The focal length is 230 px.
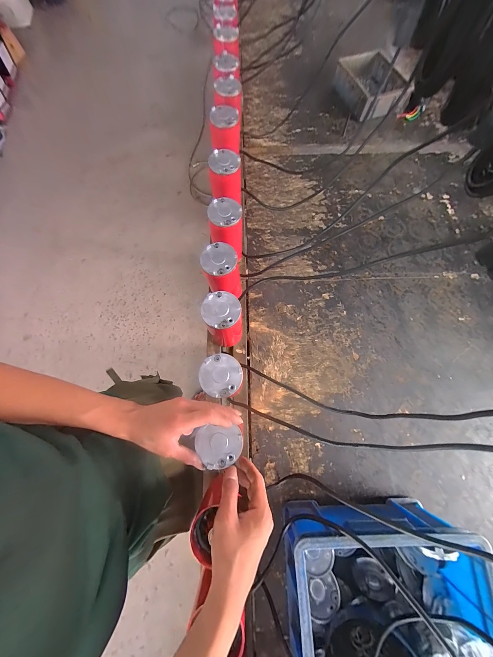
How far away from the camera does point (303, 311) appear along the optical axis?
0.612 meters

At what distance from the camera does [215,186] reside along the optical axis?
565mm

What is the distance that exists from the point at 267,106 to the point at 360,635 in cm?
148.0

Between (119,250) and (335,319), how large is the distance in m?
1.651

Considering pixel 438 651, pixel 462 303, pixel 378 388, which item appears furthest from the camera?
pixel 462 303

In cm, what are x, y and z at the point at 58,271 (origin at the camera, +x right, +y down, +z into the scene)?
(-132.5, -40.5, 158.5)

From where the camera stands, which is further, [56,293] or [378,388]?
[56,293]

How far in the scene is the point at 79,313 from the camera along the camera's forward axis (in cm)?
149.9

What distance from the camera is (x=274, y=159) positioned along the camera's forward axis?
0.798 m

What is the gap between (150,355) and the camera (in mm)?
1397

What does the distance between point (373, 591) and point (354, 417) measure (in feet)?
1.000

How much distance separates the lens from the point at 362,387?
555 mm

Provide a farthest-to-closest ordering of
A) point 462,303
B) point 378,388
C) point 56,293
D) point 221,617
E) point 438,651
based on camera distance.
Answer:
point 56,293
point 462,303
point 378,388
point 438,651
point 221,617

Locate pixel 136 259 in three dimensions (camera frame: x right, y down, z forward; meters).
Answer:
(-0.776, -0.485, 1.594)

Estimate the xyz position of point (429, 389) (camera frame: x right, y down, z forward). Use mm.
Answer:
(453, 151, 556)

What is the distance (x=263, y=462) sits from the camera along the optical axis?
50.3cm

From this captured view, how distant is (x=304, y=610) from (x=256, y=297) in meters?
0.574

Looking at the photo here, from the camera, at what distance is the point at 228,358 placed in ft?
1.314

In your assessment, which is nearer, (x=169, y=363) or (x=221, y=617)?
(x=221, y=617)

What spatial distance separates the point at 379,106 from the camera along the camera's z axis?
809 mm

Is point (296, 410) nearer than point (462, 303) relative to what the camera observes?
Yes

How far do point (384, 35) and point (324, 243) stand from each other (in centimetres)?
118.5

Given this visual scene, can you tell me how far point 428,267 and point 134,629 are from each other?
1955mm
